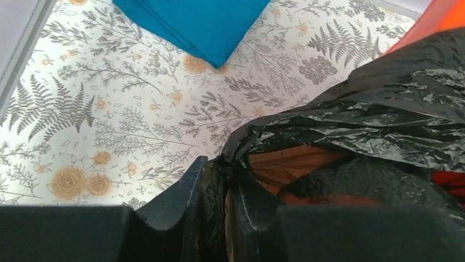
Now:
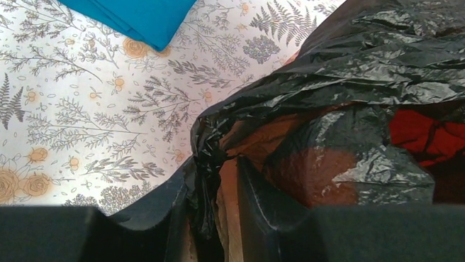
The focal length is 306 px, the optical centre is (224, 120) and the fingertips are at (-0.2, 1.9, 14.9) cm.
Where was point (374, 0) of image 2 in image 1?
[437, 54]
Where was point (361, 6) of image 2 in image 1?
[423, 53]
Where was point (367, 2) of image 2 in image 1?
[429, 54]
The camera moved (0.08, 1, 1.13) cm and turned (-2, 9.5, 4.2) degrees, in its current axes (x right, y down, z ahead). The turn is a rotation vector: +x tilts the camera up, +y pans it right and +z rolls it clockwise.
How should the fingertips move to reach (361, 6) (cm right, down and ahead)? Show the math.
Same point in image 1: (423, 53)
Lens distortion: small
Corrected for the turn = (423, 53) rotated by (2, -9.5, -4.2) degrees = (353, 36)
Shift in y = 36 − 6 = 30 px
Pixels from centre = 36 − 120 = -84 px
Depth = (focal length × move down − pixels from centre × move ahead) / shift = (306 × 1 − (-84) × 1.13) / 30 = (306 − (-94.92)) / 30 = 400.92 / 30 = 13.4 cm
Right of the camera = (x − centre x) × depth / focal length = (361 − 224) × 13.4 / 306 = 6.0 cm
Down from the camera = (y − centre y) × depth / focal length = (6 − 120) × 13.4 / 306 = -5.0 cm
Offset = (right, down, depth) − fingertips = (6.0, -5.0, 13.4) − (-0.2, 1.9, 14.9) = (6.2, -6.9, -1.5) cm
Between the fingers? no
